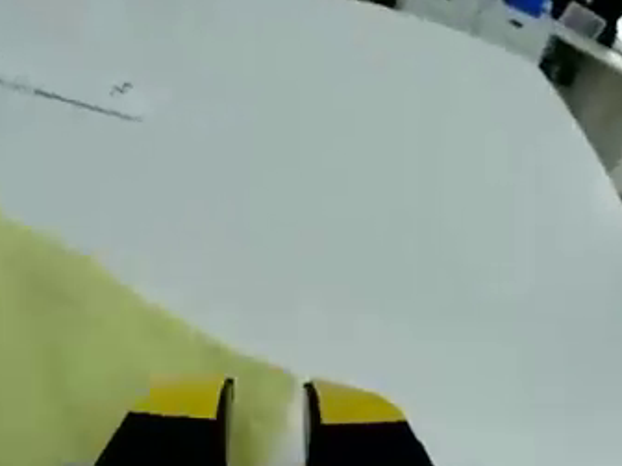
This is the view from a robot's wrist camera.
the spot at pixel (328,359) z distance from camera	16.2 centimetres
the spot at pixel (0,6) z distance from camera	45.4 centimetres
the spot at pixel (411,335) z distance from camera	17.9 centimetres
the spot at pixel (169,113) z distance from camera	27.0 centimetres
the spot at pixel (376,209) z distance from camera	23.8 centimetres
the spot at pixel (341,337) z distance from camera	17.2 centimetres
